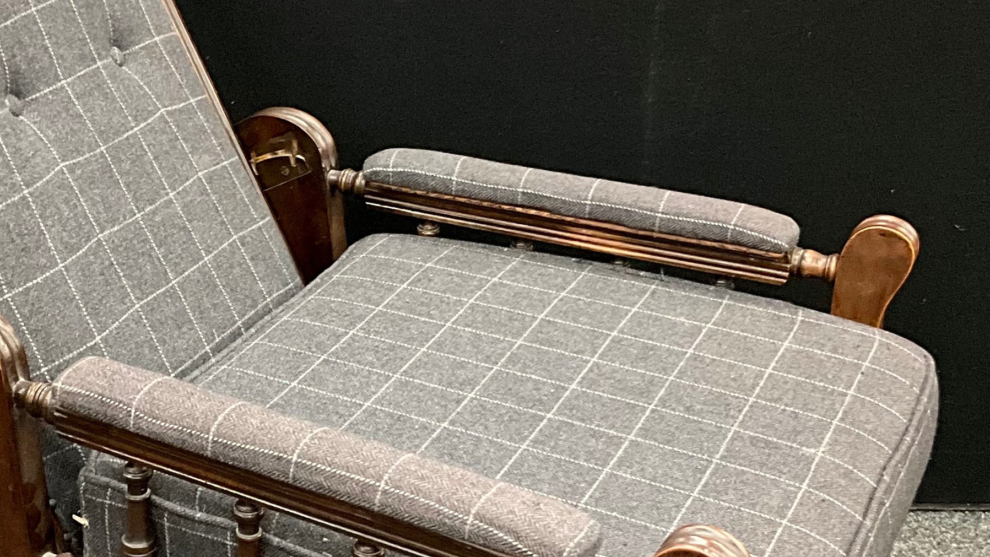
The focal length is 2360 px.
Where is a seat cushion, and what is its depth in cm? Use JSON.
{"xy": [589, 441], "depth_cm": 189.2}
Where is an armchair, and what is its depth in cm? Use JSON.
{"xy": [309, 398], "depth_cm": 196.9}
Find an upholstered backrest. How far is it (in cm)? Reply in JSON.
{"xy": [8, 38], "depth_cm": 200.9}
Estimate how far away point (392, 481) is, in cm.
169.0
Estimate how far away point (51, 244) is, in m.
1.988
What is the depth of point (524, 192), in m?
2.190
